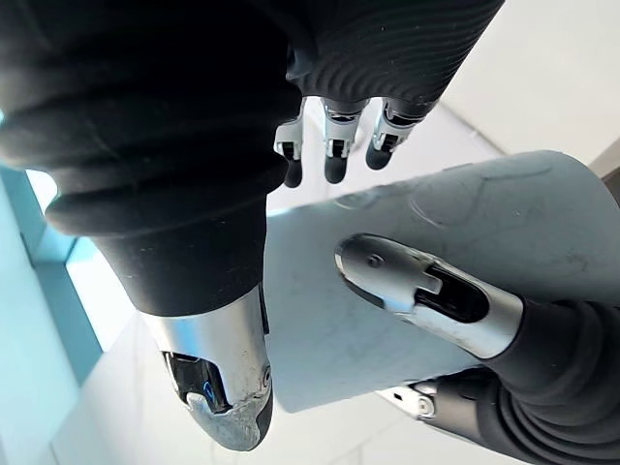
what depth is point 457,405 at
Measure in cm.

I'd say 11 centimetres.

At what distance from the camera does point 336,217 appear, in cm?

11 centimetres, roughly.

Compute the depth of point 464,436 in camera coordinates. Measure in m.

The depth is 0.11 metres.

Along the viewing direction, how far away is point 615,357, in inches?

Looks like 3 inches.

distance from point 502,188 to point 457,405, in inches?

It comes to 3 inches.

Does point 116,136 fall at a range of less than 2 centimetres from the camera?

no

